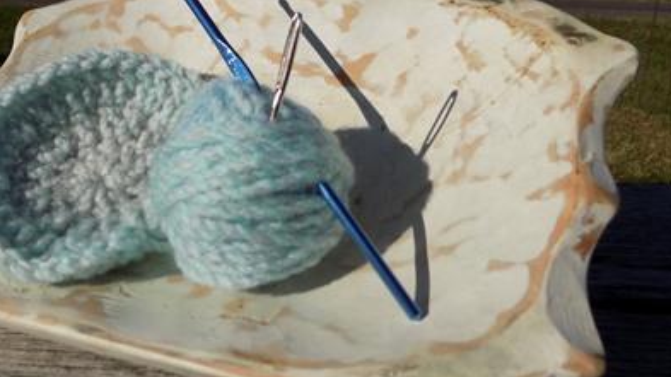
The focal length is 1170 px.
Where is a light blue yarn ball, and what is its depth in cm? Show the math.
Location: (245, 188)
Edges: (238, 82), (253, 285)
Size in the image = √((253 - 238)² + (285 - 82)²) = 204 px
Real size ≈ 6.5 cm
Depth = focal length × real size / size in the image = 1170 × 6.5 / 204 = 37.3 cm
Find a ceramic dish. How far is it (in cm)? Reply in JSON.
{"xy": [420, 195], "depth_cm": 40.7}
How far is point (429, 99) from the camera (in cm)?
42.8
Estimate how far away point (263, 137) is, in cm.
37.2
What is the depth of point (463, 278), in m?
0.357
